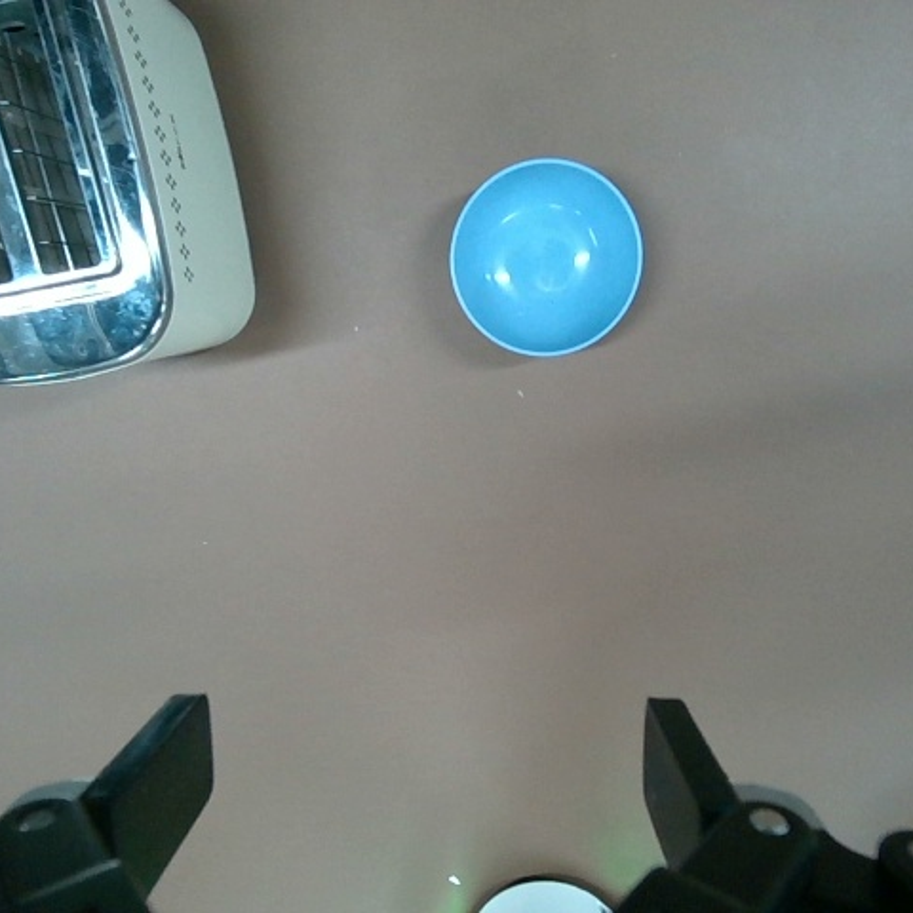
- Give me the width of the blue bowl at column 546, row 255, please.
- About 13.8 centimetres, judging by the image.
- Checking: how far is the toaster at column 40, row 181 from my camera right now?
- Roughly 41.6 centimetres from the viewpoint.
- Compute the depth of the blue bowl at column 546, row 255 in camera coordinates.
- Its depth is about 55.4 centimetres.
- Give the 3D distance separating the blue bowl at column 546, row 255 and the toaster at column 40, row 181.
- approx 33.1 centimetres
